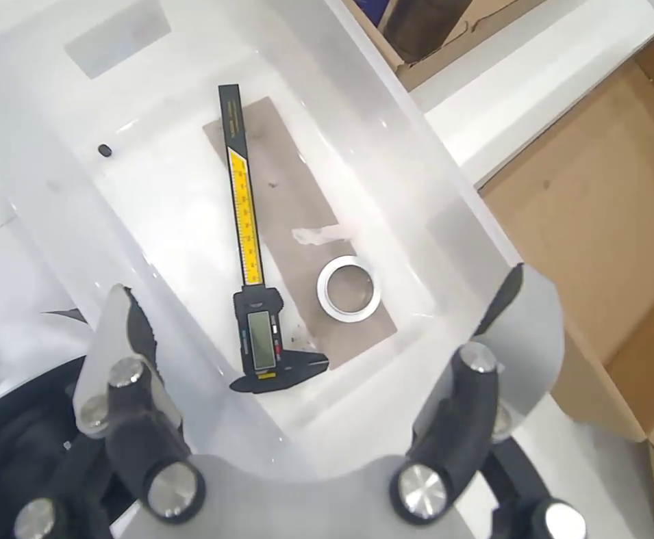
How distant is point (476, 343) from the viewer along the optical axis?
89 mm

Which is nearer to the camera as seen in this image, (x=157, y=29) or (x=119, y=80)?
(x=157, y=29)

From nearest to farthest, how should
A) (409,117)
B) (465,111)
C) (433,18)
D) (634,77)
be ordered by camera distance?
(409,117)
(433,18)
(465,111)
(634,77)

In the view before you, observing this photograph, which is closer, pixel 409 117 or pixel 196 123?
pixel 409 117

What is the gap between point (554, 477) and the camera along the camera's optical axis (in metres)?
0.283

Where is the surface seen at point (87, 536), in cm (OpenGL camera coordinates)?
(-5.1, -5.7, -6.2)

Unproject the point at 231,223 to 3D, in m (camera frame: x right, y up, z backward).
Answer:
(-0.072, 0.035, -0.248)

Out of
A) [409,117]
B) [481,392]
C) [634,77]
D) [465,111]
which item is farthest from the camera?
[634,77]

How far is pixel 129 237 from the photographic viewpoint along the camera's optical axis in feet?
0.763

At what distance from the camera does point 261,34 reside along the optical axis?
26.4 centimetres

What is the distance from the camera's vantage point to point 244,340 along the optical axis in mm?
229

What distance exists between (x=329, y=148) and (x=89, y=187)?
0.188 meters

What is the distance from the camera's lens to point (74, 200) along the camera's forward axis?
0.738 ft

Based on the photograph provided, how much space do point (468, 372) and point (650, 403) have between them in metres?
0.277

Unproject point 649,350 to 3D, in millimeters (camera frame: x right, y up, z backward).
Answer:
(277, -70, -280)

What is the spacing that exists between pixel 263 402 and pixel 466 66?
0.337 m

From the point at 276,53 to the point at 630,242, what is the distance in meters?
0.365

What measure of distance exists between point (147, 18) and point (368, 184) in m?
0.185

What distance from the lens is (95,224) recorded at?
0.742 ft

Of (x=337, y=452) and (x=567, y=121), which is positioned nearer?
(x=337, y=452)

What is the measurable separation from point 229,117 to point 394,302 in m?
0.194

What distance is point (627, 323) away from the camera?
1.002 ft

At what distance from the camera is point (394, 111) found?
18.4 centimetres
